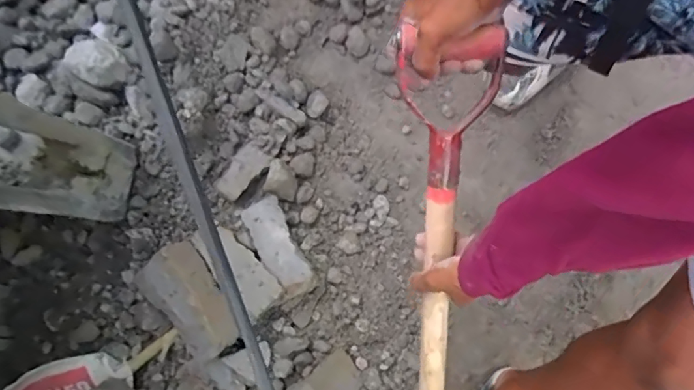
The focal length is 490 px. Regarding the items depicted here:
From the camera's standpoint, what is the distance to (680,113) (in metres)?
0.271

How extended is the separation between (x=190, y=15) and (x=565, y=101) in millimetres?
811

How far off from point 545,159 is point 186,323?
0.777m

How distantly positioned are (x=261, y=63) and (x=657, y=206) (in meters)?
0.964

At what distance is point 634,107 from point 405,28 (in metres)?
0.755

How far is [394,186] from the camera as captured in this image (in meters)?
1.036

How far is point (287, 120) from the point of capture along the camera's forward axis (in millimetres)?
1073

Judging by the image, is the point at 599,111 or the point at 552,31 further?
the point at 599,111

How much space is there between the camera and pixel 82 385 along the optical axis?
2.856 ft

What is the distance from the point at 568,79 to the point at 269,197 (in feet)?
2.214

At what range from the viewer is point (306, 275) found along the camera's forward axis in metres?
0.885

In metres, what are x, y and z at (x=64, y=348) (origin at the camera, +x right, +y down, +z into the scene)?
(-0.526, 0.291, 0.942)

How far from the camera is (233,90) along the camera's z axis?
1074 mm

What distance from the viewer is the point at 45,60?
3.432ft

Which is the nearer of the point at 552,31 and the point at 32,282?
the point at 552,31

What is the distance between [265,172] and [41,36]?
53.6 cm

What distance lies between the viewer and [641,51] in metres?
0.516

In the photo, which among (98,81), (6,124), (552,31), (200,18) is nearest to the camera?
(552,31)

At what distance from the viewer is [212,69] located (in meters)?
1.077

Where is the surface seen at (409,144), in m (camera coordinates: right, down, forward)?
(0.139, -0.108, 1.061)

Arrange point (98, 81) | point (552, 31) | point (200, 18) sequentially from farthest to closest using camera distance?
point (200, 18)
point (98, 81)
point (552, 31)

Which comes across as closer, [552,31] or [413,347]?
[552,31]

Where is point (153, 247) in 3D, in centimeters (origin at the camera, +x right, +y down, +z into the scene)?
(-35.9, 10.0, 94.1)
